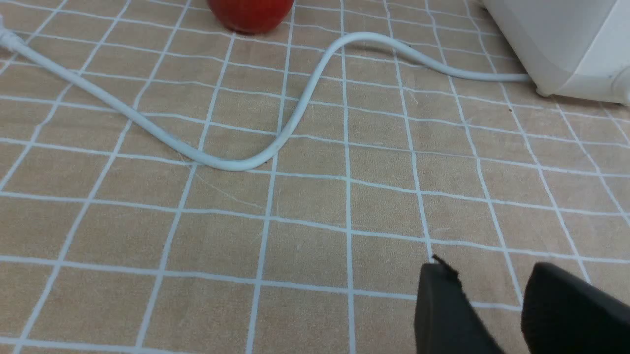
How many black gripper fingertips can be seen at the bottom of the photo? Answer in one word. Two
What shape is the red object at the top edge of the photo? The part that shows is rounded.
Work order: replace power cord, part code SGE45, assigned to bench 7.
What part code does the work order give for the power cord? SGE45
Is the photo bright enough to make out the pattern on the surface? Yes, the light is good enough to see the pattern clearly.
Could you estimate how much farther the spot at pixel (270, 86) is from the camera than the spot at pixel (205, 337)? roughly 0.140 m
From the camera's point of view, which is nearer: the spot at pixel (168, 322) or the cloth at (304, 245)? the spot at pixel (168, 322)
